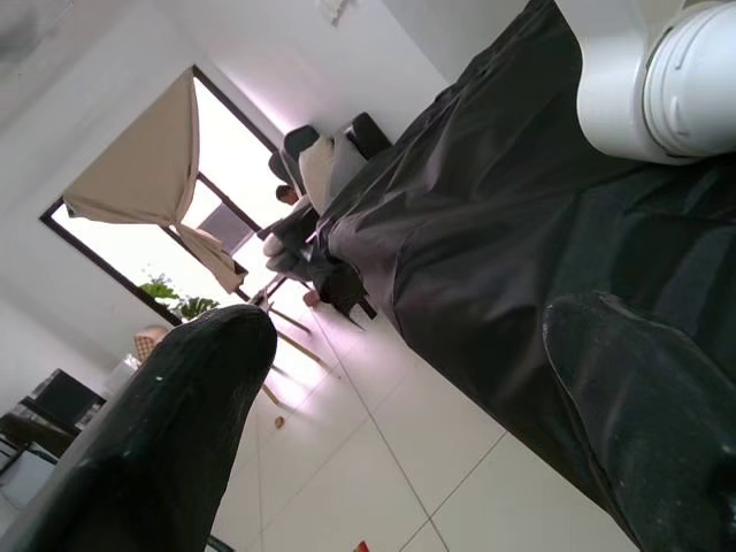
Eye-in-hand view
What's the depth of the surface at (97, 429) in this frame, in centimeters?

Roughly 6 centimeters from the viewpoint.

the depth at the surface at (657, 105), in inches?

Estimated at 7 inches.

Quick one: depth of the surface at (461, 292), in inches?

10 inches or so.

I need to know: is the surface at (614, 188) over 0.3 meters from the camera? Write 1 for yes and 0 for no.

0

